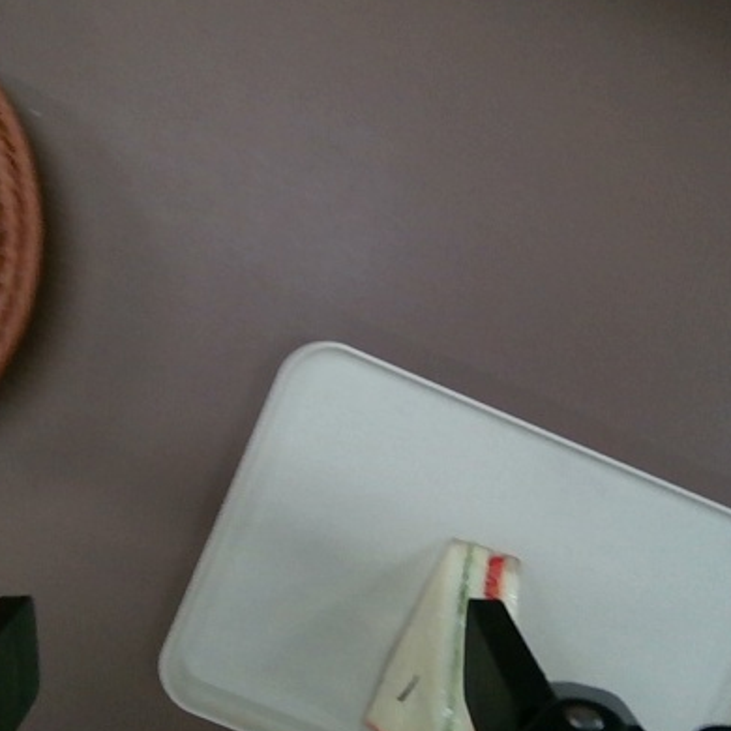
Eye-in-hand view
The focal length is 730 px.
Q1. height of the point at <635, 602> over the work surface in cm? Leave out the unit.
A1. 0.0

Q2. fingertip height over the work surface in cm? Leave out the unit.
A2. 31.9

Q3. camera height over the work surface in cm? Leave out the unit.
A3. 47.9

